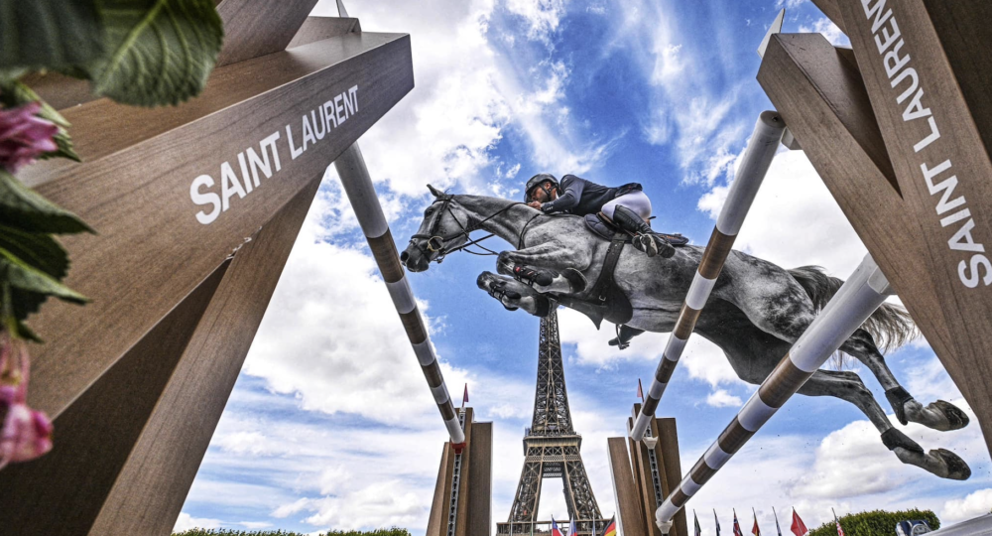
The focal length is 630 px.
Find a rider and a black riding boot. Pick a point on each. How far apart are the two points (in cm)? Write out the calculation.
Rider: at (601, 202), depth: about 376.8 cm
Black riding boot: at (642, 233), depth: about 322.1 cm
Gap across the image: about 24.2 cm
Depth gap = 376.8 - 322.1 = 54.7 cm
Straight-line distance = sqrt(gap across the image^2 + depth gap^2) = sqrt(24.2^2 + 54.7^2) = 59.8 cm
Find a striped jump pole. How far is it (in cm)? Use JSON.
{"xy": [713, 254], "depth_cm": 276.7}
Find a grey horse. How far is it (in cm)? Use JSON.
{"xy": [662, 289], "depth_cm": 337.0}
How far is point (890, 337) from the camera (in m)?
3.024
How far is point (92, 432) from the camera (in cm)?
125.1
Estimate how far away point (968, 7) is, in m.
1.117
